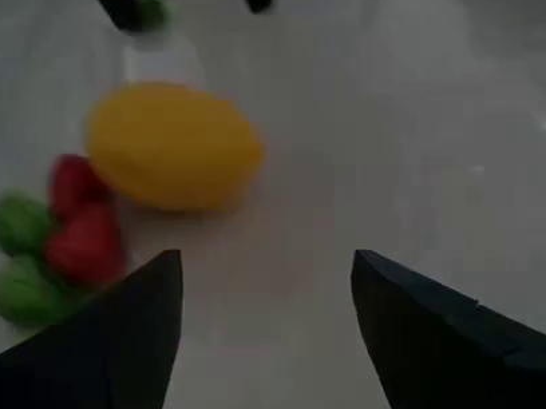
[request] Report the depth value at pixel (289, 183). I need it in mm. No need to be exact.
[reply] 215 mm.
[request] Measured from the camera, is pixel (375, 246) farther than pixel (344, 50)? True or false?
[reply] False.
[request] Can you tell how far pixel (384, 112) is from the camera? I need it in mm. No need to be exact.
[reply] 243 mm.
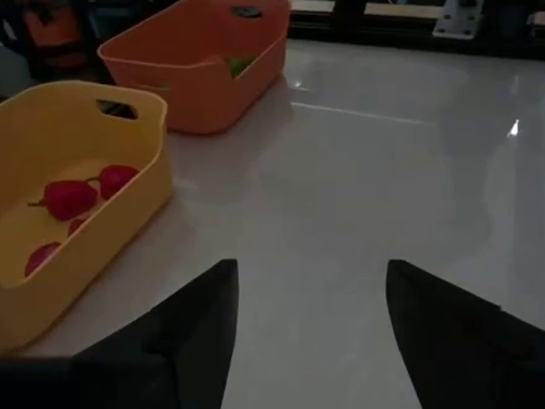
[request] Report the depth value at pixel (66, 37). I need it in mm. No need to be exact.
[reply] 2356 mm.
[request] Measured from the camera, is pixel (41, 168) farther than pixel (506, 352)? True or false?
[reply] True.
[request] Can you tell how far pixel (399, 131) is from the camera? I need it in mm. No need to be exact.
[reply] 392 mm.
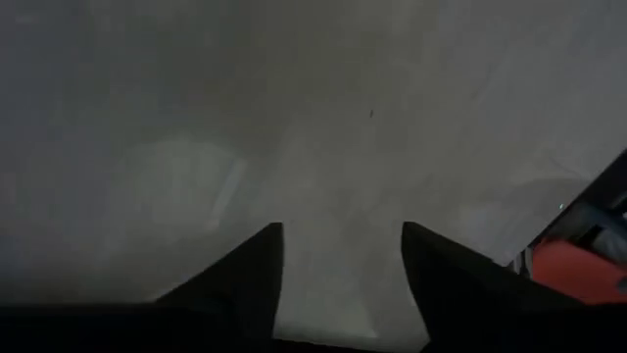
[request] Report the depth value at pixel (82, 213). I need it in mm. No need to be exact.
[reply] 141 mm.
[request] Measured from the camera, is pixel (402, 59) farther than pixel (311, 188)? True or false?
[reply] False.
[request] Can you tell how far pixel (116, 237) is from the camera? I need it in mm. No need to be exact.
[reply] 152 mm.
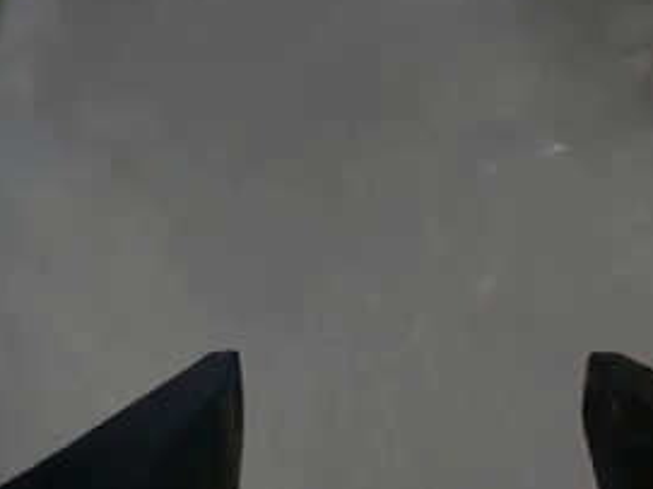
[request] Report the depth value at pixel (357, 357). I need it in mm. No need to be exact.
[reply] 236 mm.
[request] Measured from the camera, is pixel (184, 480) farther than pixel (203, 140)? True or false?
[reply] False.
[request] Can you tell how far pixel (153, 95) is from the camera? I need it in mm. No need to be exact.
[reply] 295 mm.
